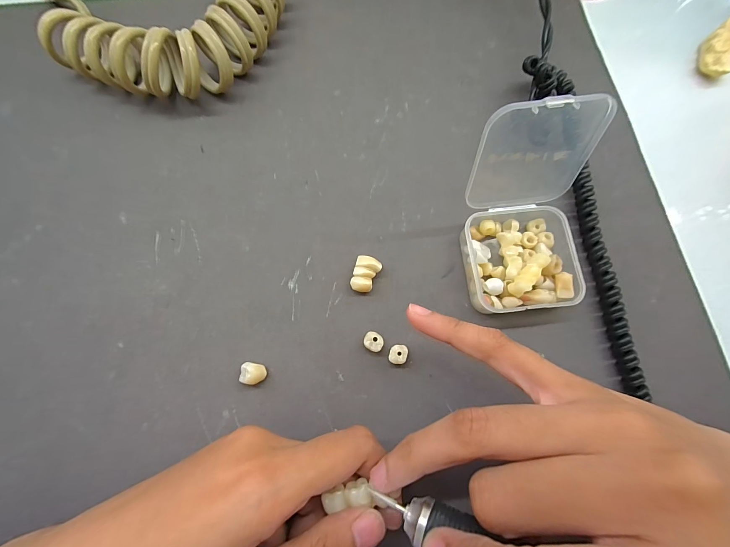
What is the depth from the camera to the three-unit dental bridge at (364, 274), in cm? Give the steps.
Edges: (371, 256), (359, 293)
Real span parallel to the image plane ≈ 2.1 cm
Span in pixels = √((371 − 359)² + (293 − 256)²) = 39 px
Focal length ≈ 310 px
Distance = focal length × real span / span in pixels = 310 × 2.1 / 39 = 16.7 cm
